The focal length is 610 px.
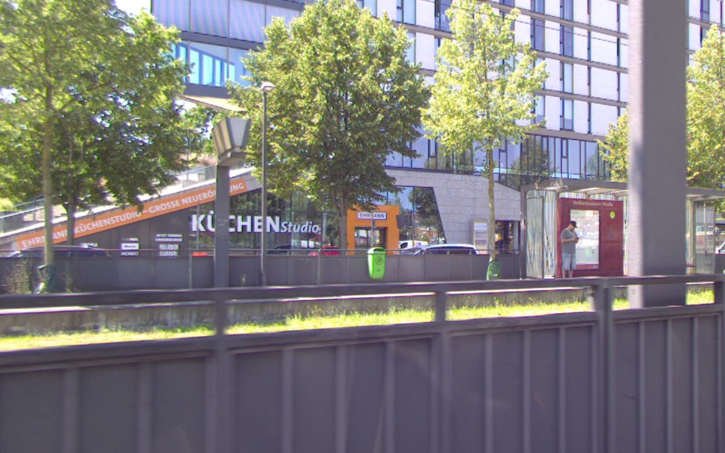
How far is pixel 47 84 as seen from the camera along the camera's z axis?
1180cm

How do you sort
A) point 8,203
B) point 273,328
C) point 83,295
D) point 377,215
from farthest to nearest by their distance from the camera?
point 8,203, point 377,215, point 83,295, point 273,328

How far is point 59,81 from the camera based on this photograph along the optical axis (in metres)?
12.2

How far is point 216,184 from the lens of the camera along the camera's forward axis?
1511 inches

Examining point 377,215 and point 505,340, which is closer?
point 505,340

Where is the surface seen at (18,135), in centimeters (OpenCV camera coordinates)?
(-1149, -295, 2265)

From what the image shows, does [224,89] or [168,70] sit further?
[224,89]

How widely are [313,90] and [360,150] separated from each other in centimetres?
336

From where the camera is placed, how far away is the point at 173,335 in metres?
9.23

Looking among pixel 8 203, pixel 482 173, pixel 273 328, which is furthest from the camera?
pixel 482 173

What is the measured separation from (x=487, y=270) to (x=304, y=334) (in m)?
8.75

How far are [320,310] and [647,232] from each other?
41.2 ft

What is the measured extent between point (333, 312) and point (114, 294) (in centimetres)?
416

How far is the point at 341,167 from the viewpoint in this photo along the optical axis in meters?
26.6

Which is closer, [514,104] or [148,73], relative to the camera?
[148,73]

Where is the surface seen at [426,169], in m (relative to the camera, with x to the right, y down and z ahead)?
(4.63, -3.88, 43.20)

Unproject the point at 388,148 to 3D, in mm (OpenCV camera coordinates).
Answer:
(1213, -3326, 26937)

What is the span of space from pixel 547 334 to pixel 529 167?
40.2 metres

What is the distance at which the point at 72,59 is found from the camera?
12693mm

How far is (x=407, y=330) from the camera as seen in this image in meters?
9.25

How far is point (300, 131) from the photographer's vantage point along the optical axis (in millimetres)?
24133

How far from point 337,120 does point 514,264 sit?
1035cm

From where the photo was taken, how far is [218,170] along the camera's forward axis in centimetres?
4133
